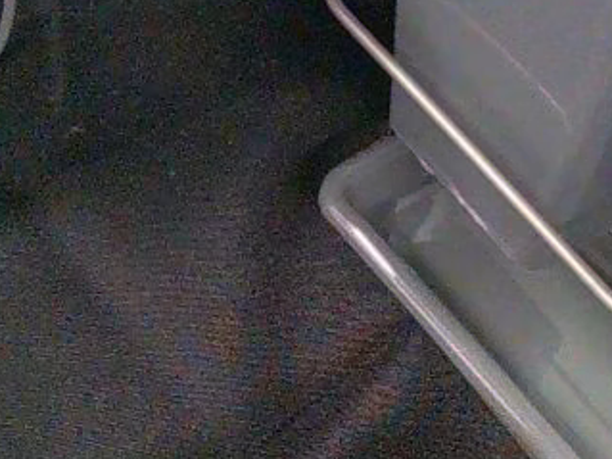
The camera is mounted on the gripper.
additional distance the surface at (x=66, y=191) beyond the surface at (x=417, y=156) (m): 0.035
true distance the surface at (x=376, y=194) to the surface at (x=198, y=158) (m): 0.064
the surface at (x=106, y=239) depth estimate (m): 0.243
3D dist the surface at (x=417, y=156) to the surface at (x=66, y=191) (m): 0.115
